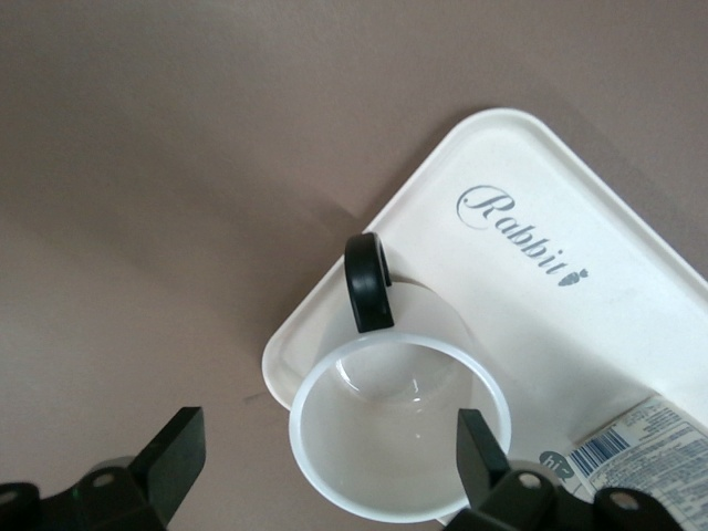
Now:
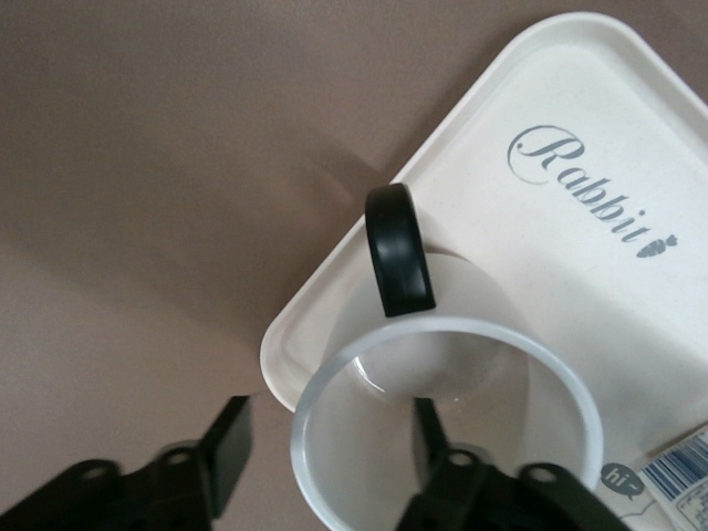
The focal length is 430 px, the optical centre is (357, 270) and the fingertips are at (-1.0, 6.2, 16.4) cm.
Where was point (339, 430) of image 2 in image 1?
[325, 420]
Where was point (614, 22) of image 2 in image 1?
[530, 117]
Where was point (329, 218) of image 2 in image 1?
[319, 253]
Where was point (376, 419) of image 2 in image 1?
[357, 415]
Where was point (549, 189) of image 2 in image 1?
[489, 233]
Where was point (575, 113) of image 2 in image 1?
[507, 177]
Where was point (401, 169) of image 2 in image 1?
[374, 217]
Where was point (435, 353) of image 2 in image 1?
[402, 361]
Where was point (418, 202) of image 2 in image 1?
[387, 243]
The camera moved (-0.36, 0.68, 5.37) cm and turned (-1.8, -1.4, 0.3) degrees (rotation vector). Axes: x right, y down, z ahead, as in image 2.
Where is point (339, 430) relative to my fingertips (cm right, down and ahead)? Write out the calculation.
Match in image 1: (325, 420)
Lens distortion: small
With the camera's turn undone = (325, 420) rotated by (1.8, 1.4, -0.3) degrees = (337, 405)
Disparity in y = 405 − 430 = -25 px
Pixels from centre = 405 − 270 = 135 px
Depth = (focal length × move down − pixels from centre × move ahead) / disparity = (430 × 0.68 − 135 × 5.37) / (-25) = (292.4 − 724.95) / (-25) = -432.55 / (-25) = 17.3 cm
Right of the camera = (x − centre x) × depth / focal length = (339 − 357) × 17.3 / 430 = -0.7 cm
Down from the camera = (y − centre y) × depth / focal length = (430 − 270) × 17.3 / 430 = 6.4 cm
Offset = (right, down, depth) − fingertips = (-0.7, 6.4, 17.3) − (-1.0, 6.2, 16.4) = (0.3, 0.2, 0.9) cm
Is that point where the fingertips would close? maybe
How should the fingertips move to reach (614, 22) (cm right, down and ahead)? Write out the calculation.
Match in image 1: (530, 117)
Lens distortion: small
With the camera's turn undone = (530, 117) rotated by (1.8, 1.4, -0.3) degrees = (544, 99)
Disparity in y = 99 − 22 = 77 px
Pixels from centre = 99 − 270 = -171 px
Depth = (focal length × move down − pixels from centre × move ahead) / disparity = (430 × 0.68 − (-171) × 5.37) / 77 = (292.4 − (-918.27)) / 77 = 1210.67 / 77 = 15.7 cm
Right of the camera = (x − centre x) × depth / focal length = (614 − 357) × 15.7 / 430 = 9.4 cm
Down from the camera = (y − centre y) × depth / focal length = (22 − 270) × 15.7 / 430 = -9.1 cm
Offset = (right, down, depth) − fingertips = (9.4, -9.1, 15.7) − (-1.0, 6.2, 16.4) = (10.4, -15.3, -0.7) cm
Is that point where the fingertips would close? no
